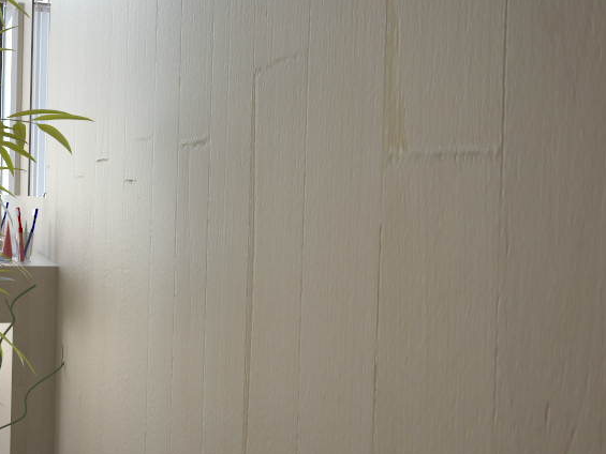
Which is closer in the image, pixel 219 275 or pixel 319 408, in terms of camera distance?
pixel 319 408

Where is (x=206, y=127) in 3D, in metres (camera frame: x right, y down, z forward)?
(-0.14, -0.15, 1.38)

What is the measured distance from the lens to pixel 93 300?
7.45 ft

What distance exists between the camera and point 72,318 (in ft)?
8.52

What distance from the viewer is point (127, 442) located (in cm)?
187

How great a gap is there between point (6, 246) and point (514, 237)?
2612 mm

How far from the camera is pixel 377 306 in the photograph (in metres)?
0.86

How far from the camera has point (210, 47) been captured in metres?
1.37

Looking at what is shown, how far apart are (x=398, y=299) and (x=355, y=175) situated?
0.47 ft

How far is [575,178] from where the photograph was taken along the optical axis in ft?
2.00

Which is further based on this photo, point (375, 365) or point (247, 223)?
point (247, 223)

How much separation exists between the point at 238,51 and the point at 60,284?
1.77 meters

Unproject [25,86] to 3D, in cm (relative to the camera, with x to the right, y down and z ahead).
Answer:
(-120, -61, 402)

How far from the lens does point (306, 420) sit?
3.32 feet

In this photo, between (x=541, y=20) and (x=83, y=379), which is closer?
(x=541, y=20)

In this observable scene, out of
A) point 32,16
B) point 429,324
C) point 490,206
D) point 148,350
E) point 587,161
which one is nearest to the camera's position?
point 587,161

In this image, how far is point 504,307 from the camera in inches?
26.8

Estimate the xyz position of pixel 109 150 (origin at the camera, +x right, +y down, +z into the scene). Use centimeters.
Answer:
(-43, -17, 210)

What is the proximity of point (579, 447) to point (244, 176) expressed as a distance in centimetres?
69

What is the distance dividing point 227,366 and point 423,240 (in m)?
0.55

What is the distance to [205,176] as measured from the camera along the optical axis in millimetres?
1384

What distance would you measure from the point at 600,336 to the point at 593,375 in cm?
2

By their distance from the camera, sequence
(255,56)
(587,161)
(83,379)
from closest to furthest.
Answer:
(587,161), (255,56), (83,379)
